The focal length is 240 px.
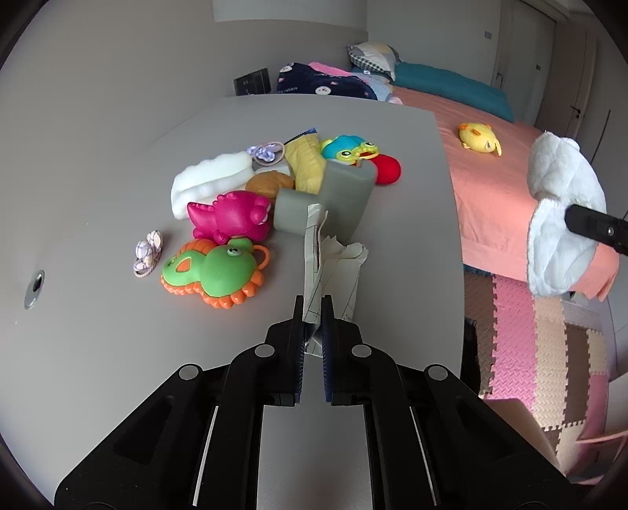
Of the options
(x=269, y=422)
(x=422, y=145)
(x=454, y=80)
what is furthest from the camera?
(x=454, y=80)

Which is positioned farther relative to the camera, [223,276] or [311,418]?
[223,276]

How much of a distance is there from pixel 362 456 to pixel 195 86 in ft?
2.042

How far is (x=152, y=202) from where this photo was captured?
226mm

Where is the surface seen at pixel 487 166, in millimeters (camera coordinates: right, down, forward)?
(708, -347, 767)

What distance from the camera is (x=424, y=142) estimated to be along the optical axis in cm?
29.2

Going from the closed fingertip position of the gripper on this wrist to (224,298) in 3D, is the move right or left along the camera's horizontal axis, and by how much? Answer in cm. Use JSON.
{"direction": "left", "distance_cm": 5.2}

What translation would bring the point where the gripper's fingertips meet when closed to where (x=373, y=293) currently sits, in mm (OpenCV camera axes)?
(37, -7, 22)

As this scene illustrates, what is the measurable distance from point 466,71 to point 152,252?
3286mm

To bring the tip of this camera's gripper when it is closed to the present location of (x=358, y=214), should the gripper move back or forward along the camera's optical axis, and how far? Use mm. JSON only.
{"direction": "forward", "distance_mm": 26}

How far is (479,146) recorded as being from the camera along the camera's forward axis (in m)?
0.811

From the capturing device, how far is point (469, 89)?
1303mm

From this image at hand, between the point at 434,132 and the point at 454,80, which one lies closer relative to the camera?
the point at 434,132

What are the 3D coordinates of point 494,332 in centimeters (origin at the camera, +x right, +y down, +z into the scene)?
(77.5, 35.4, 79.0)

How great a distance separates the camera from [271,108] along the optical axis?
38.7 centimetres

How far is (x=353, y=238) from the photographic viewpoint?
0.181 meters

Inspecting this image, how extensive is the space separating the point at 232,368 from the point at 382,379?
0.152ft

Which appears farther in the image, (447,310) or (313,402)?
(447,310)

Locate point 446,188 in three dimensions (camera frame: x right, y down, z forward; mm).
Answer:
(138, -66, 223)

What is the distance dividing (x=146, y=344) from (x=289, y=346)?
12.0 centimetres

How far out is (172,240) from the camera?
187 mm

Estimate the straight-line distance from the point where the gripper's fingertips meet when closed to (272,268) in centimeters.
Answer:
5.2

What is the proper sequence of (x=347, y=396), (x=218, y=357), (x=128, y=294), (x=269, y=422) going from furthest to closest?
(x=128, y=294) > (x=218, y=357) > (x=269, y=422) > (x=347, y=396)

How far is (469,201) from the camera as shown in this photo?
2.480 ft

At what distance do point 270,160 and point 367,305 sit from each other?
0.607 ft

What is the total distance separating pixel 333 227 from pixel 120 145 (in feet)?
1.317

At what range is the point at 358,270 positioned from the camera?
0.148 meters
